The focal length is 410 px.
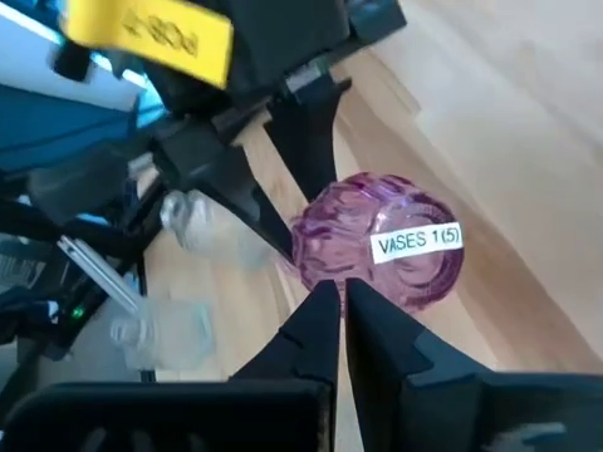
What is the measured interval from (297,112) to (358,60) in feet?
0.73

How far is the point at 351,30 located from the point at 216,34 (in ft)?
0.26

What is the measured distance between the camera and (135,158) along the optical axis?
16.6 centimetres

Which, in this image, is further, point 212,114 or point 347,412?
point 347,412

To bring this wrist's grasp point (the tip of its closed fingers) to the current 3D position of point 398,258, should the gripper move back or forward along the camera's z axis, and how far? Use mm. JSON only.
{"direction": "forward", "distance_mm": 37}

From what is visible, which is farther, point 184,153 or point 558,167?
point 558,167

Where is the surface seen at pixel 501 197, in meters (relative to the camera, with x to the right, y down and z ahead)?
(0.125, -0.018, 0.253)

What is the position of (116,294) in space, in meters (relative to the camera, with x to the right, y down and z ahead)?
(-0.242, 0.089, 0.530)

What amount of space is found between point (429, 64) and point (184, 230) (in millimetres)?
242

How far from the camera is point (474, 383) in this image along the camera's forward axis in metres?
0.04

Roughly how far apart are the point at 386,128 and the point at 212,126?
196 millimetres

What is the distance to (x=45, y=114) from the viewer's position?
9.831ft

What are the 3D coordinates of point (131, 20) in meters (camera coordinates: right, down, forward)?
(-0.055, -0.066, 0.130)

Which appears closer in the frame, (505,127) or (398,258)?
(398,258)

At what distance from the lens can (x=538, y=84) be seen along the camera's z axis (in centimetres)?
25.5

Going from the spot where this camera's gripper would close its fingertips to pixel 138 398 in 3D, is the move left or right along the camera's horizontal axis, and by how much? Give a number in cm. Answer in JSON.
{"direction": "left", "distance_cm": 2.4}

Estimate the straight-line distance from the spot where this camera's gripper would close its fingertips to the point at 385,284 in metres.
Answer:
0.04

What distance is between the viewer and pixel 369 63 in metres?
0.37

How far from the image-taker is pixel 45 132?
2.92 m

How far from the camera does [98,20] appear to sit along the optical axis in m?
0.13

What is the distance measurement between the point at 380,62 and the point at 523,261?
0.21m

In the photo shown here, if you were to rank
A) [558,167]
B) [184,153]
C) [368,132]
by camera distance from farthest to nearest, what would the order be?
1. [368,132]
2. [558,167]
3. [184,153]

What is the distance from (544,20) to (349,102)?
159mm

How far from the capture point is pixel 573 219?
0.22 meters

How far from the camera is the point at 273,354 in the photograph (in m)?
0.07

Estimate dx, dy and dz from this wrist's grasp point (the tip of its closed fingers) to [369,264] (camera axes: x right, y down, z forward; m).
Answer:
(0.014, -0.005, 0.039)

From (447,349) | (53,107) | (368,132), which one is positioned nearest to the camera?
(447,349)
